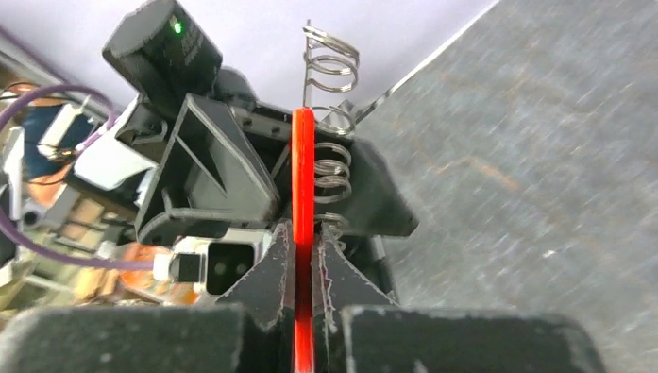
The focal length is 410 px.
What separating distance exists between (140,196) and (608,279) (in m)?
0.514

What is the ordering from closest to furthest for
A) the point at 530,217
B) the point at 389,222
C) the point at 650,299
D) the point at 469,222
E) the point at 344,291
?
the point at 344,291, the point at 389,222, the point at 650,299, the point at 530,217, the point at 469,222

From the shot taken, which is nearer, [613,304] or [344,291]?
[344,291]

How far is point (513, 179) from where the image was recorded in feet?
1.404

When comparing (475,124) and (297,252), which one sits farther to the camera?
(475,124)

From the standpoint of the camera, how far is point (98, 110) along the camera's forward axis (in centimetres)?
67.0

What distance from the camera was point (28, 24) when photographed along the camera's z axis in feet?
1.946

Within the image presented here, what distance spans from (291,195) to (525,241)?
242mm

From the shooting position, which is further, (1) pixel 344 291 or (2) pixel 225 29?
(2) pixel 225 29

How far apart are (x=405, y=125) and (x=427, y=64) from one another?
11.2 centimetres

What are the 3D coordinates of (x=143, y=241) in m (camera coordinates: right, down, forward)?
(-0.110, 0.032, 0.236)

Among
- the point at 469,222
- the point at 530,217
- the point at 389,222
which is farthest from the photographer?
the point at 469,222

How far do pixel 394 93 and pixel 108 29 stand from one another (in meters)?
0.459

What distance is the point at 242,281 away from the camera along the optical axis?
0.297ft

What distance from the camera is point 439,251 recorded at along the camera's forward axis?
44.9 centimetres

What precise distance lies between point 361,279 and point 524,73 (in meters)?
0.479

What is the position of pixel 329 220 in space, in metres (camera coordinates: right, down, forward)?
(0.000, 0.023, 0.277)

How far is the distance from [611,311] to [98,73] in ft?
2.442

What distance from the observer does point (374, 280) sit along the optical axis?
48.3 centimetres

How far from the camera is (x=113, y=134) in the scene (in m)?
0.392

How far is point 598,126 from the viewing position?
39.2 cm

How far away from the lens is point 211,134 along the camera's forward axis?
208mm

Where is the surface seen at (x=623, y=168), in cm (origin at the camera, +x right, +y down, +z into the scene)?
(25.1, -1.5, 35.7)
